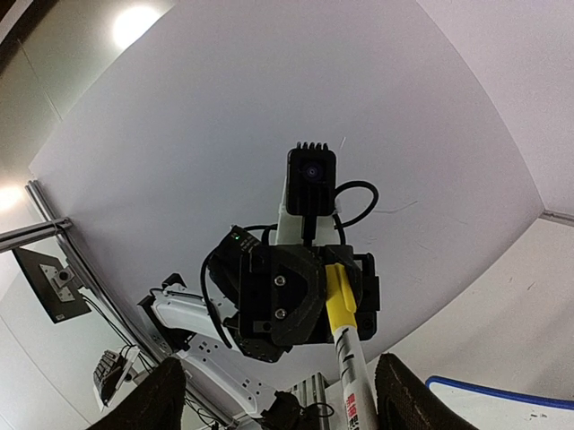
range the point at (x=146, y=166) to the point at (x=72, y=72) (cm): 85
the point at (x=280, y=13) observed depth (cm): 60
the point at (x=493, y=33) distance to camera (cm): 44
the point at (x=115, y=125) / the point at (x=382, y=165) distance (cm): 63
